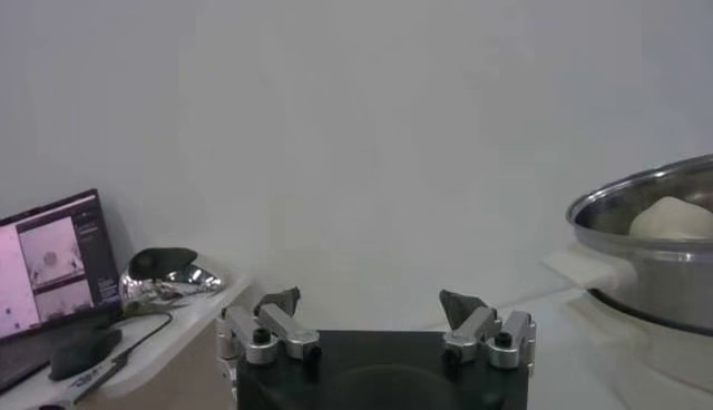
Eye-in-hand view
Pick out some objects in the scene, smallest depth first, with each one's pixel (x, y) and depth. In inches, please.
shiny silver black object: [673, 283], 11.0 in
black cable: [120, 360], 17.3 in
black computer mouse: [78, 357], 18.7 in
shiny silver black object: [154, 277], 26.8 in
laptop: [59, 276], 29.4 in

